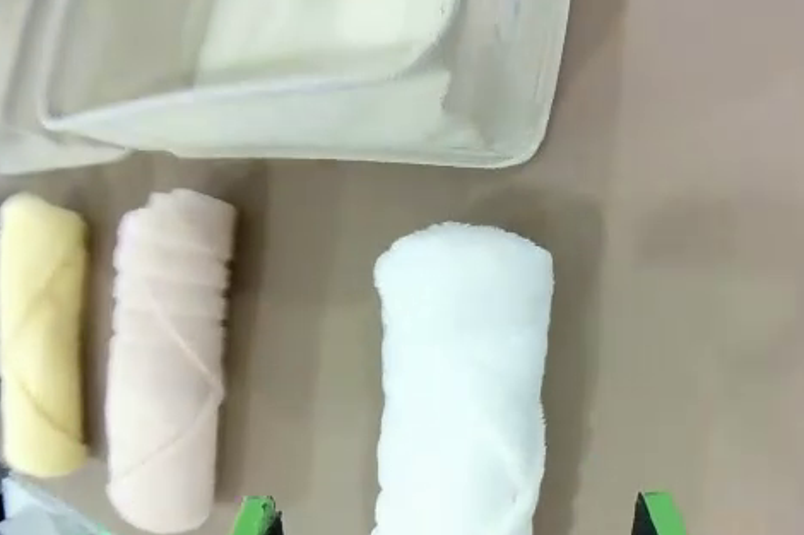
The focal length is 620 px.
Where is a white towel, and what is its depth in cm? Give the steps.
Pixel: (459, 448)
Edge pixels: (376, 451), (544, 454)
Size in the image = sqrt((544 - 376)^2 + (454 - 451)^2) = 168 px
Physical size: about 7.7 cm
Depth = focal length * physical size / size in the image = 620 * 7.7 / 168 = 28.4 cm
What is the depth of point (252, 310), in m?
0.39
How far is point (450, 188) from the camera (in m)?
0.33
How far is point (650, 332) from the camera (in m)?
0.30
